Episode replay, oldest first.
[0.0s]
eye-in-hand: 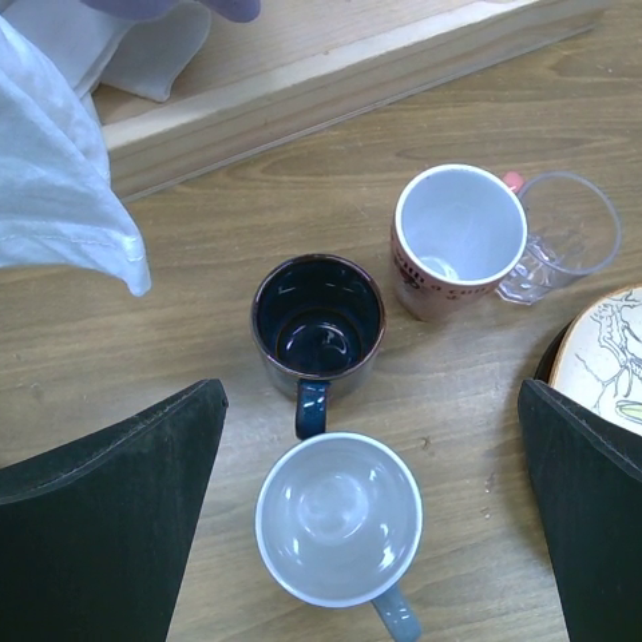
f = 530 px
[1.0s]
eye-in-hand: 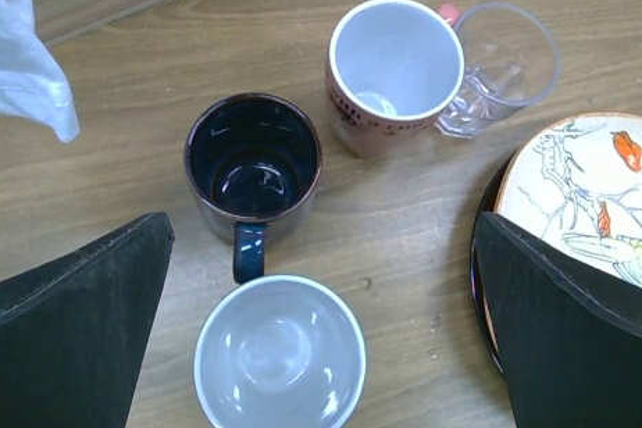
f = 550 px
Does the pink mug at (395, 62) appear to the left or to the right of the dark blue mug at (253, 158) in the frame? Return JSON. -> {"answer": "right"}
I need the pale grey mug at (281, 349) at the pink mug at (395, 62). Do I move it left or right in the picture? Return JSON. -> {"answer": "right"}
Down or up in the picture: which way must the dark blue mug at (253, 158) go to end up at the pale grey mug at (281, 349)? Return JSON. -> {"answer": "down"}
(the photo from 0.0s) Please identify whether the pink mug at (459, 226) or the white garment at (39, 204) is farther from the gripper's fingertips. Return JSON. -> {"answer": "pink mug"}
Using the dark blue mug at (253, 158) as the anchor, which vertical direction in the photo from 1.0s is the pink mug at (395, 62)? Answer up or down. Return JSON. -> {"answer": "up"}
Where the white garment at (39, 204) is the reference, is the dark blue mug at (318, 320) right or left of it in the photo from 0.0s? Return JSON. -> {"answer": "right"}
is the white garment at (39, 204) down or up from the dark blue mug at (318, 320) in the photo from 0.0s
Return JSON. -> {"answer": "up"}
